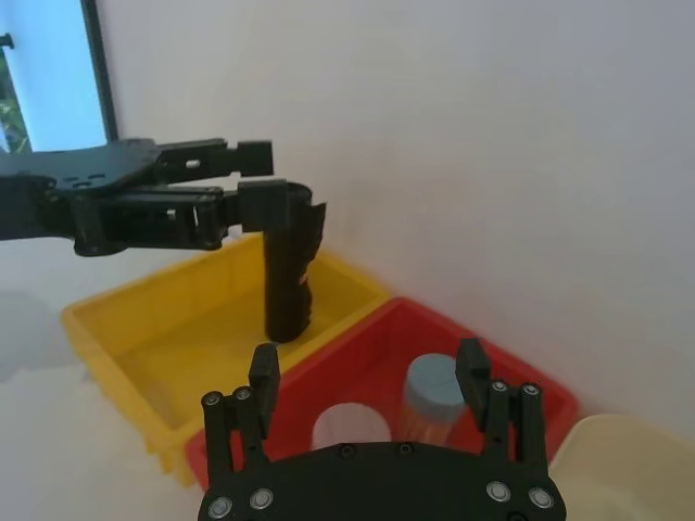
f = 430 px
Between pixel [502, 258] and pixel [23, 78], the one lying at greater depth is pixel [23, 78].
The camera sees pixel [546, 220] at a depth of 0.32 m.
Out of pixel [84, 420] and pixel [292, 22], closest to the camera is pixel [84, 420].
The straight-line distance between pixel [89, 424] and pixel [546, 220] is 0.40 m.
